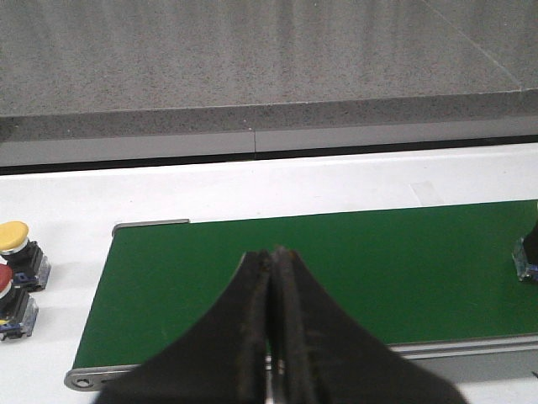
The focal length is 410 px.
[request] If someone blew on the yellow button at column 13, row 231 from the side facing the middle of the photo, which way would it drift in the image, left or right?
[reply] left
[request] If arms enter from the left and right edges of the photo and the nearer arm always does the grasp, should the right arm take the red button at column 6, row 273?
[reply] no
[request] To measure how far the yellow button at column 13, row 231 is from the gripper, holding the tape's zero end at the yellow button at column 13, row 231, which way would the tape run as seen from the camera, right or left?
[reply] right
